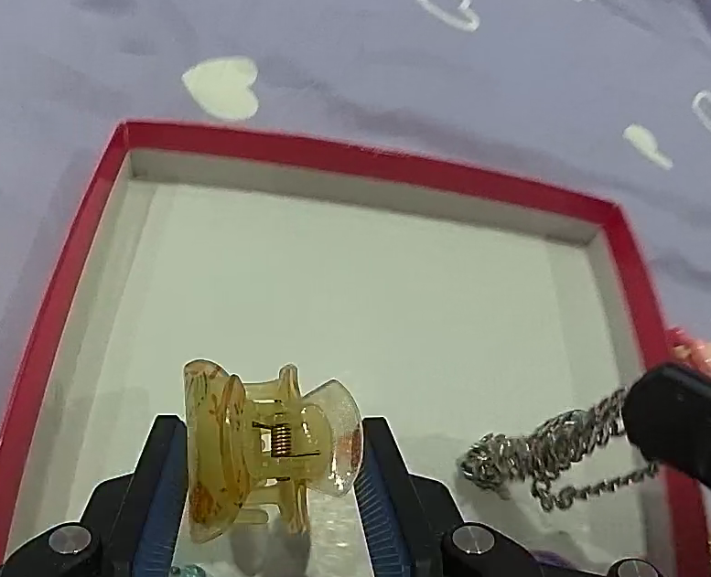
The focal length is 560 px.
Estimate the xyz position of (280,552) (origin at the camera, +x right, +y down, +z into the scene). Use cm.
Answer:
(-1.9, 7.4, 14.5)

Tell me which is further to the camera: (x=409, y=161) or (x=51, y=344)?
(x=409, y=161)

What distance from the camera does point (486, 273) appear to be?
223mm

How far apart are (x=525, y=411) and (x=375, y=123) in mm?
140

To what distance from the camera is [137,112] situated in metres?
0.215

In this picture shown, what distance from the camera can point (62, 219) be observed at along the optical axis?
6.94 inches

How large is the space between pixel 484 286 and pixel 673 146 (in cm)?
20.6

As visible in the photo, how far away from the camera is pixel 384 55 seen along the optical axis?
0.266 m

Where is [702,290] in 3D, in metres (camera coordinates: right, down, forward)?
(0.185, 0.001, 0.259)

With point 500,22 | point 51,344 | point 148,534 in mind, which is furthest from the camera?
point 500,22

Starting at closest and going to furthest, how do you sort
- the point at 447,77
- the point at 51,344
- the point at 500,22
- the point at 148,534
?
1. the point at 148,534
2. the point at 51,344
3. the point at 447,77
4. the point at 500,22

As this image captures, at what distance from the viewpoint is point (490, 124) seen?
10.41 inches

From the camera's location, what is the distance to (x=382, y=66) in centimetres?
26.3

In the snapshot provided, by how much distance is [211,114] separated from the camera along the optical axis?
0.751ft

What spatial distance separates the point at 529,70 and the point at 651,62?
15.0 centimetres

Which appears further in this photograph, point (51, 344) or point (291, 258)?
point (291, 258)

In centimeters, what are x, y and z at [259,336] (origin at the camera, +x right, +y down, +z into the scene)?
(-3.1, 1.6, 18.2)

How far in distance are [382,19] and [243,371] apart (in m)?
0.202

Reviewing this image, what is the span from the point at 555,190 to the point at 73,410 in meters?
0.200

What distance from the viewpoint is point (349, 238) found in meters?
0.215

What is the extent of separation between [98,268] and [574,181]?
220 millimetres

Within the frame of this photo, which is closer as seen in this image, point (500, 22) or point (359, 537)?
point (359, 537)

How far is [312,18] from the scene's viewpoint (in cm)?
26.3
